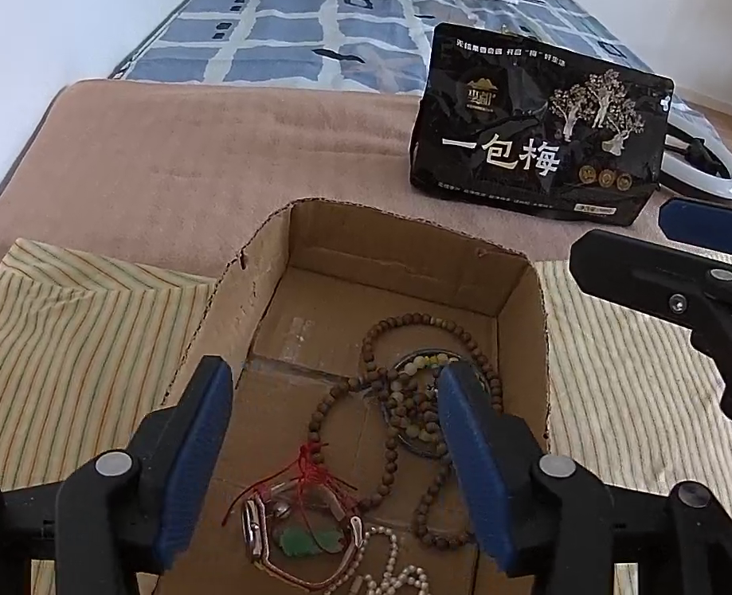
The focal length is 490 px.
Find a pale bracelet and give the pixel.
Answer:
[422,368]

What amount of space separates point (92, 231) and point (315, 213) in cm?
18.6

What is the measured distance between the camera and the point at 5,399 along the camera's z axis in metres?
0.239

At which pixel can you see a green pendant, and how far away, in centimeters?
[302,540], 22.1 centimeters

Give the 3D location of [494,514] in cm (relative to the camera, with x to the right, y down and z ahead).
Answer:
(2.2, 3.7, 7.6)

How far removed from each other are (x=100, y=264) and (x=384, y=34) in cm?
60.1

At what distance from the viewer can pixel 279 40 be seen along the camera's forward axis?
2.163 ft

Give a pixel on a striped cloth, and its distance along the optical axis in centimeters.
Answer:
(51, 364), 26.0 centimeters

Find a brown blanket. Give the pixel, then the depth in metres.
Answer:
(211, 157), 0.424 metres

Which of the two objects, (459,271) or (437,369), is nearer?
(437,369)

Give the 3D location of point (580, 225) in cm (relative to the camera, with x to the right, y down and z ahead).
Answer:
(20.7, -6.5, 43.7)

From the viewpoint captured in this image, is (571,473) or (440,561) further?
(440,561)

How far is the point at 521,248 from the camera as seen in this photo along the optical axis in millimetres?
398

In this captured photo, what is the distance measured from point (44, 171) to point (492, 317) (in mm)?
411

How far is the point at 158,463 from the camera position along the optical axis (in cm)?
8.0

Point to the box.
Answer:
[250, 285]

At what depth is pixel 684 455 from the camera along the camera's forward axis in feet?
0.923

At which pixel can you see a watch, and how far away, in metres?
(262, 528), 0.205 metres

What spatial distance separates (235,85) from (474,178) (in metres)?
0.327

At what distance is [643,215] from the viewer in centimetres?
46.0

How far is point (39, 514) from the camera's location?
66 millimetres

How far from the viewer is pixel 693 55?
4.847ft

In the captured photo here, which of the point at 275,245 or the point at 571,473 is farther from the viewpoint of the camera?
the point at 275,245
